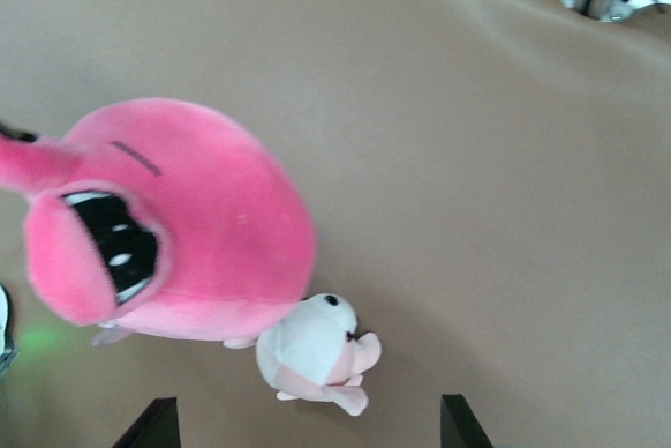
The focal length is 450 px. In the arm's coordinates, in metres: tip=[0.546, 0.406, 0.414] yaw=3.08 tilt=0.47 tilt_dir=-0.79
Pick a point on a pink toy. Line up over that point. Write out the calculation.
Pink toy: at (168, 230)
Going straight down, the gripper lands at: (447, 347)
Gap right in the picture ≈ -0.069 m
Gap up in the picture ≈ 0.071 m
Picture right, in the arm's axes = (cos(yaw), sin(yaw)) = (cos(3.08), sin(3.08)) = (-0.998, 0.062)
Picture up, in the arm's axes = (-sin(yaw), cos(yaw)) = (-0.062, -0.998)
Move = gap right × picture right + gap up × picture up = -0.069 × (-0.998, 0.062) + 0.071 × (-0.062, -0.998) = (0.064, -0.075) m
Target = tip + move = (0.546, 0.406) + (0.064, -0.075) = (0.610, 0.331) m
Distance to move = √(0.064² + (-0.075)²) = 0.099 m
Lined up to begin with (within 0.02 m)? 0.099 ≥ 0.02, so no
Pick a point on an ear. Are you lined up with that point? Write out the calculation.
Ear: at (28, 169)
Going straight down, the gripper lands at: (447, 347)
Gap right in the picture ≈ -0.119 m
Gap up in the picture ≈ 0.096 m
Picture right, in the arm's axes = (cos(yaw), sin(yaw)) = (cos(3.08), sin(3.08)) = (-0.998, 0.062)
Picture up, in the arm's axes = (-sin(yaw), cos(yaw)) = (-0.062, -0.998)
Move = gap right × picture right + gap up × picture up = -0.119 × (-0.998, 0.062) + 0.096 × (-0.062, -0.998) = (0.113, -0.103) m
Target = tip + move = (0.546, 0.406) + (0.113, -0.103) = (0.659, 0.303) m
Distance to move = √(0.113² + (-0.103)²) = 0.153 m
Lined up (within 0.02 m)? 0.153 ≥ 0.02, so no
